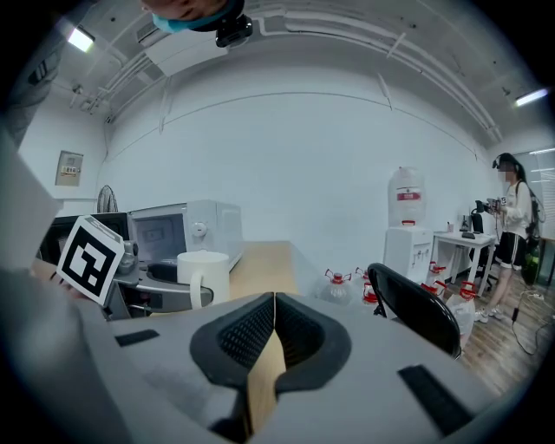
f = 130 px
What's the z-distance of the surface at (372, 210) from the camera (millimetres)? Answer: 955 millimetres
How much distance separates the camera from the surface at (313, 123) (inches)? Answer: 36.5 inches
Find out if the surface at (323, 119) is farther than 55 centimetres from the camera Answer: yes
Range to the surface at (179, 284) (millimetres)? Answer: 135 millimetres
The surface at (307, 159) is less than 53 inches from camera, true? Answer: yes
